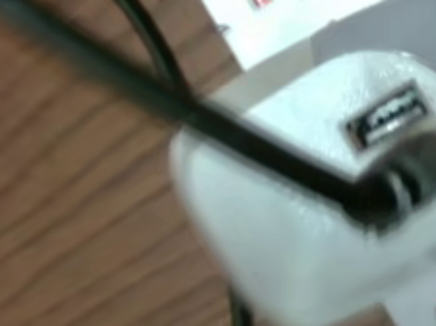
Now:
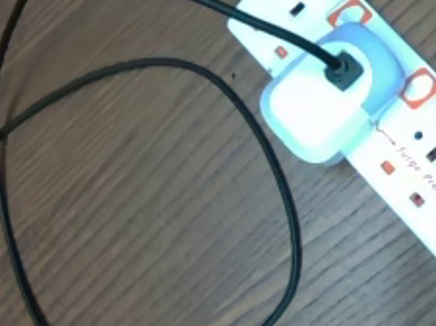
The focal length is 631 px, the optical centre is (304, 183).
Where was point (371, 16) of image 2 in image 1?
out of view
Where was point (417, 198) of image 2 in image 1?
out of view
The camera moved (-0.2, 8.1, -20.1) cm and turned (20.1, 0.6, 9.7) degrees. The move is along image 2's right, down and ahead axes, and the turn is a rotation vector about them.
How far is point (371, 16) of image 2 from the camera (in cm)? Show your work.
Match in image 1: out of view, so can't triangulate
Estimated depth: about 33.9 cm
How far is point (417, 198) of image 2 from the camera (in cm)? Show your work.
Match in image 1: out of view, so can't triangulate
Estimated depth: about 32.3 cm
